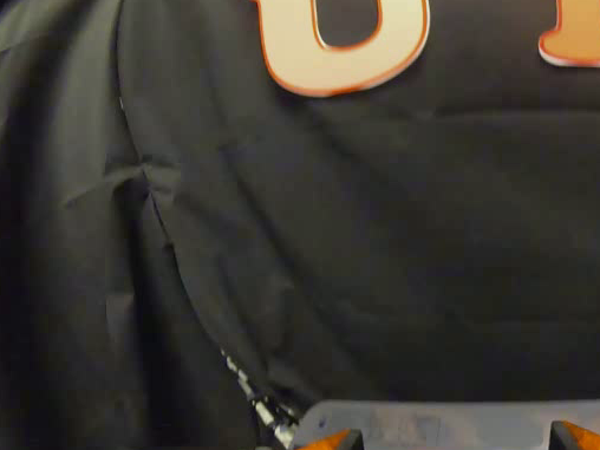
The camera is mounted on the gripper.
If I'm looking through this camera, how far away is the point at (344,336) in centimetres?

The point at (344,336) has a depth from the camera of 69.6 centimeters.

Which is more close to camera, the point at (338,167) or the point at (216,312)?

Depth-wise, of the point at (338,167) and the point at (216,312), the nearer is the point at (338,167).

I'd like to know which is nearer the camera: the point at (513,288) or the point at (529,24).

For the point at (513,288) versus the point at (529,24), closer to the camera is the point at (529,24).

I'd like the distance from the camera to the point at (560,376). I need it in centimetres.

The estimated depth of the point at (560,376) from the camera is 49.7 centimeters.

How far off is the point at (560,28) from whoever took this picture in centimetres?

The range from the camera to the point at (560,28) is 32.8 centimeters.

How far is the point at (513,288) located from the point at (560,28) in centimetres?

As the crow flies, the point at (513,288) to the point at (560,28) is 43.8 centimeters.

